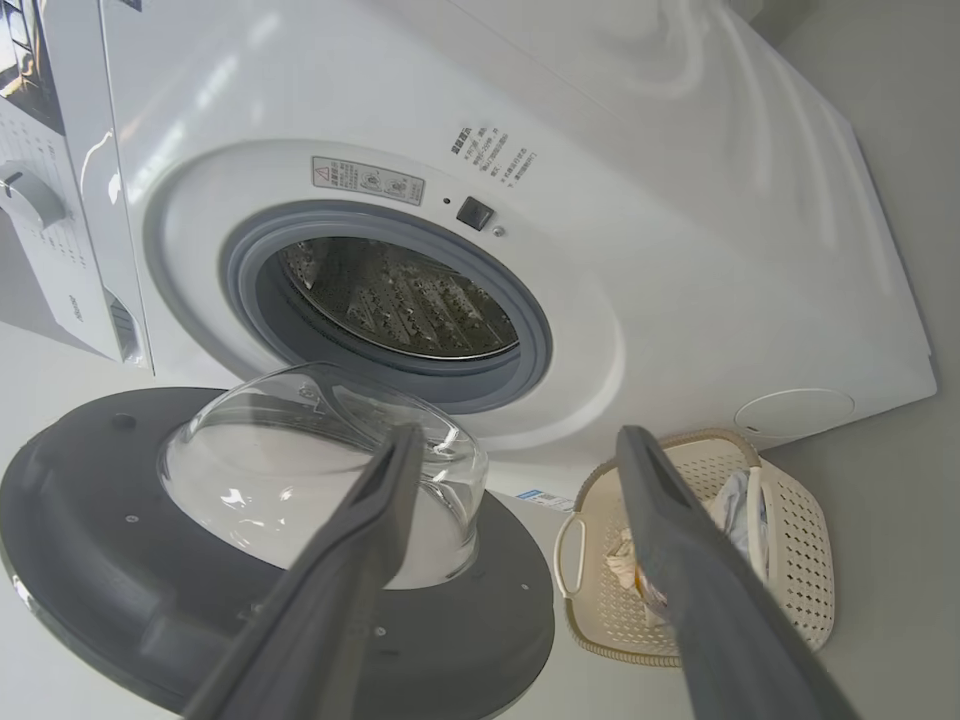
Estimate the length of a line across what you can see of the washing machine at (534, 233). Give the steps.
Physical size ≈ 89.3 cm
Edges: (19, 233), (889, 233)
Apparent size = 889 - 19 = 870 px
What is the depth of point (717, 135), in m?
0.385
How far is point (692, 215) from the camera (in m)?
0.321
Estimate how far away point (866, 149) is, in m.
0.621
